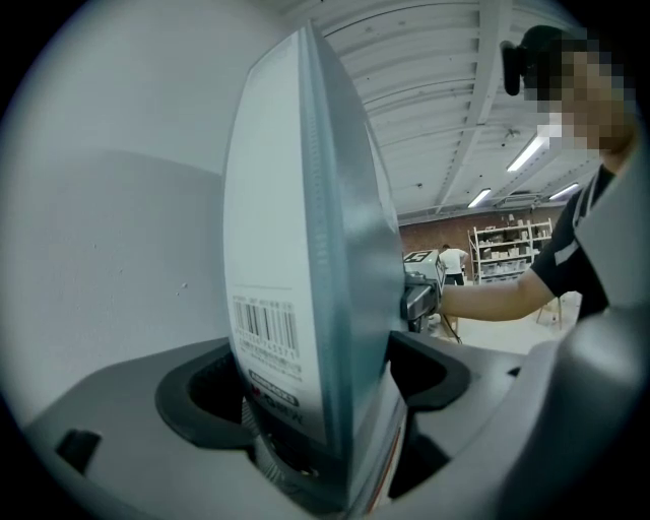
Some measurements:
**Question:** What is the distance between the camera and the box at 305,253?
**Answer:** 0.044 m.

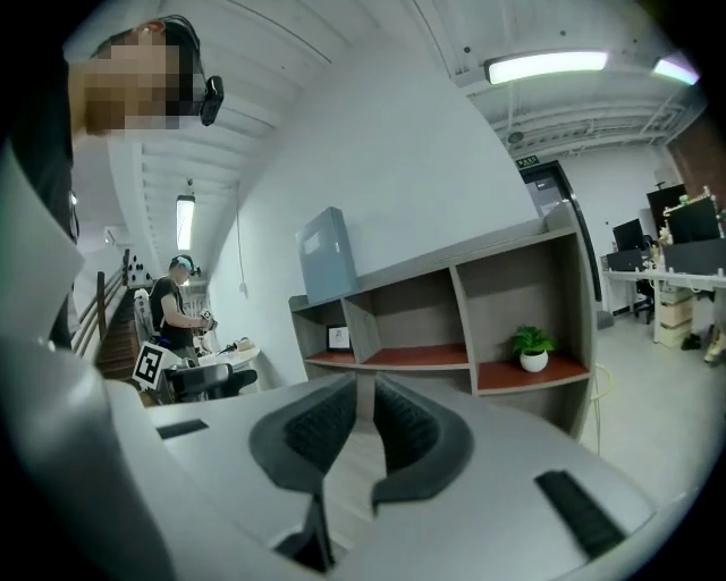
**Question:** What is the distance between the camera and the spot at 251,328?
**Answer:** 1.485 m.

